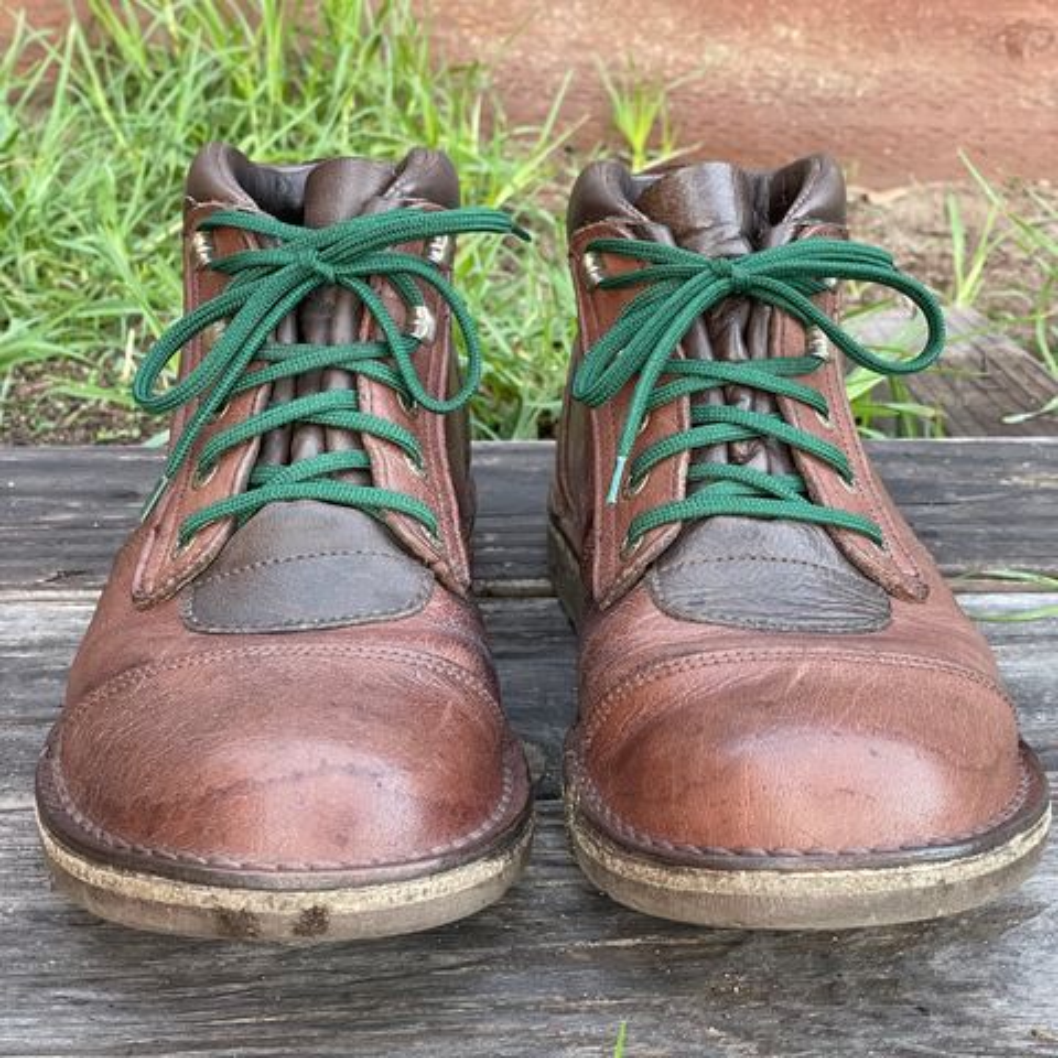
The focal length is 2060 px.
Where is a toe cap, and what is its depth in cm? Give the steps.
Position in the image: (285, 765)
Edges: (38, 774), (519, 757)
Span in pixels = sqrt((519 - 38)^2 + (774 - 757)^2) = 481 px
Real span ≈ 11.5 cm
Distance = focal length * real span / span in pixels = 2060 * 11.5 / 481 = 49.3 cm
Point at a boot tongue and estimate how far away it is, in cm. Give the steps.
Position in the image: (737, 333)
Edges: (732, 166), (768, 624)
Span in pixels = sqrt((768 - 732)^2 + (624 - 166)^2) = 459 px
Real span ≈ 12.4 cm
Distance = focal length * real span / span in pixels = 2060 * 12.4 / 459 = 55.7 cm
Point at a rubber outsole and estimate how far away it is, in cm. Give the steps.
Position in the image: (285, 904)
Edges: (69, 895), (510, 887)
Span in pixels = sqrt((510 - 69)^2 + (895 - 887)^2) = 441 px
Real span ≈ 10.2 cm
Distance = focal length * real span / span in pixels = 2060 * 10.2 / 441 = 47.6 cm
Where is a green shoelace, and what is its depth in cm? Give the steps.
Position in the image: (270, 360)
Edges: (146, 510), (459, 210)
Span in pixels = sqrt((459 - 146)^2 + (510 - 210)^2) = 434 px
Real span ≈ 12.2 cm
Distance = focal length * real span / span in pixels = 2060 * 12.2 / 434 = 57.9 cm
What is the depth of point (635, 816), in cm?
50.2
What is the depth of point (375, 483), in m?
0.569
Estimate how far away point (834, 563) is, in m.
0.554
